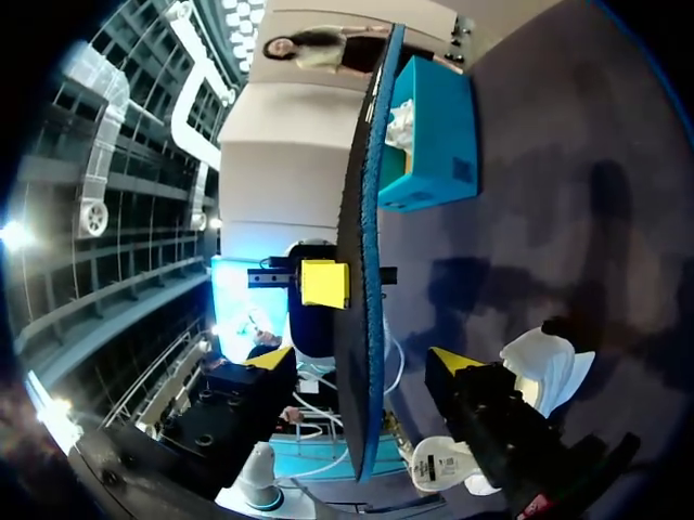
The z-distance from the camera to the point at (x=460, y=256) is 424 mm.
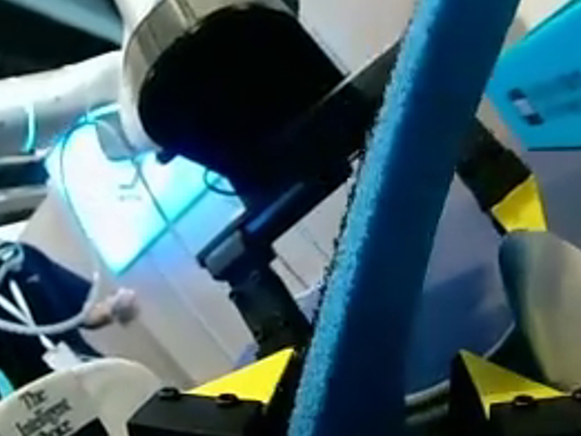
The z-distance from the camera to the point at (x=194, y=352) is 2079 mm.
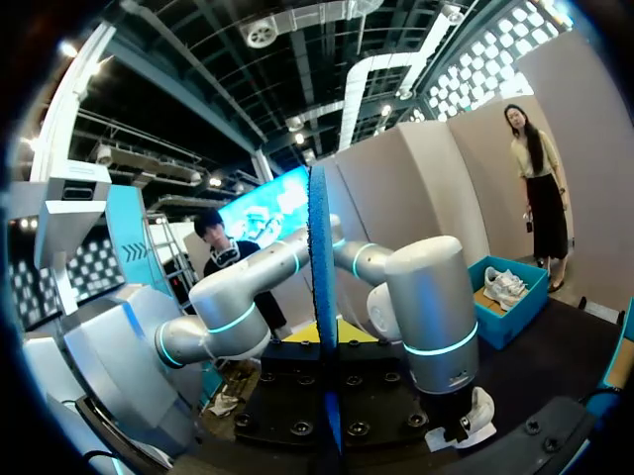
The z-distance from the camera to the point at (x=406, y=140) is 1570 mm.
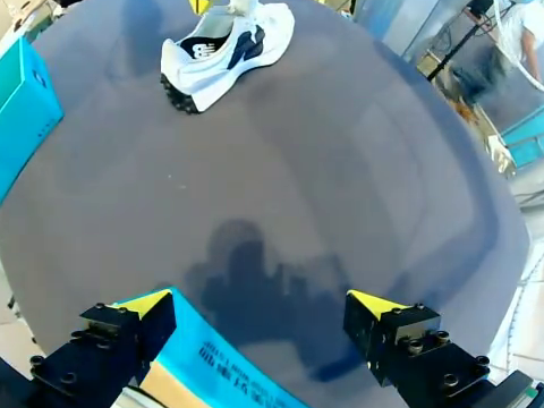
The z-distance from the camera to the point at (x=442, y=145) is 377 mm.
